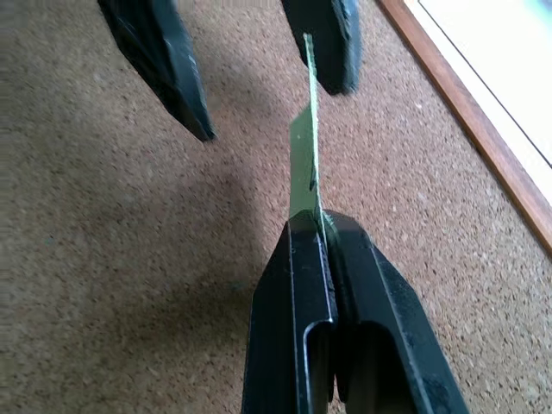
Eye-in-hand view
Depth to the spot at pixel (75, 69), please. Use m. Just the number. 0.148
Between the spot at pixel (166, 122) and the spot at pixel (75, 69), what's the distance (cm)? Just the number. 4.8
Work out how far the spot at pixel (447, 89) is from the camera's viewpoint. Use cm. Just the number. 19.1
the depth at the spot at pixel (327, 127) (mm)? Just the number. 163
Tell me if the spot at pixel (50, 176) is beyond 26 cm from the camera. no
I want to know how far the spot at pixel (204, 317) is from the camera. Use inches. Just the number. 4.4
